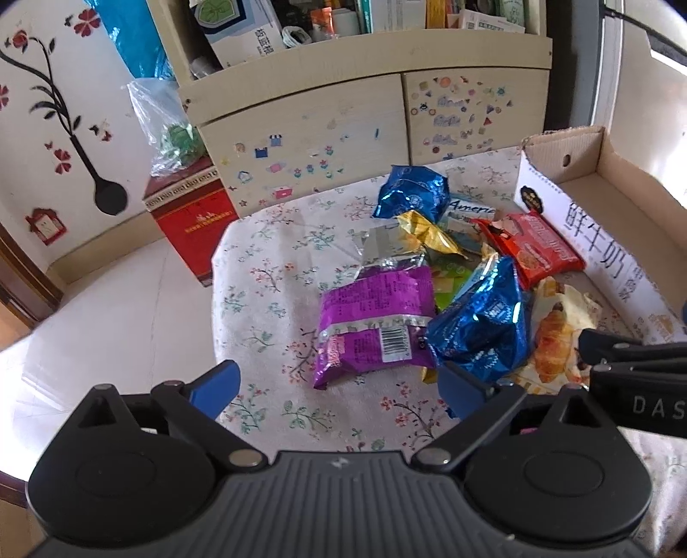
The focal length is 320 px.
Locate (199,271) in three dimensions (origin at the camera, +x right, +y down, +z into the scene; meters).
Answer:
(-0.344, -0.040, 0.728)

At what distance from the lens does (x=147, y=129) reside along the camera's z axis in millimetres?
522

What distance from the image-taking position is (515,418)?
7.9 cm

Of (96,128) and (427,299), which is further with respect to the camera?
(96,128)

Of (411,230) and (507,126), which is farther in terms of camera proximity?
(507,126)

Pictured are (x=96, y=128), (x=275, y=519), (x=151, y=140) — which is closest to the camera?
(x=275, y=519)

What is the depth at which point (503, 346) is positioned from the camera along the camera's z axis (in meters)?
0.184

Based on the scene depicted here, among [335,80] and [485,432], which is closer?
[485,432]

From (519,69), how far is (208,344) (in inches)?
31.42

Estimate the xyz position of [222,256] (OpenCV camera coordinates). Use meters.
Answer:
(-0.158, -0.043, 0.410)

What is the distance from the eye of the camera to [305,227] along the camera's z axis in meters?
0.399

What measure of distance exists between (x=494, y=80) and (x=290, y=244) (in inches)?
14.98

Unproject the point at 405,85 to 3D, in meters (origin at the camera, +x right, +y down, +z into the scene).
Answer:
(0.086, -0.265, 0.350)

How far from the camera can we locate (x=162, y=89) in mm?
479

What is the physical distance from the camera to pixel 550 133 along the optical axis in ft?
0.936

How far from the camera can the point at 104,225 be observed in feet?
2.849

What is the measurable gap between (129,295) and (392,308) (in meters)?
0.903

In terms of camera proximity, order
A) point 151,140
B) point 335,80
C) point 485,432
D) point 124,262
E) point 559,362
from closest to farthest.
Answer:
1. point 485,432
2. point 559,362
3. point 335,80
4. point 151,140
5. point 124,262

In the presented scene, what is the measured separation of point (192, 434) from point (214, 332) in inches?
11.51

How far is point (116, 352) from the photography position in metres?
0.707

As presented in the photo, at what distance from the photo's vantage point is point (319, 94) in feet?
1.117

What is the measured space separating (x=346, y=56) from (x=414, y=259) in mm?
262

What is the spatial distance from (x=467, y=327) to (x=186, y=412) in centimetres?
16.0
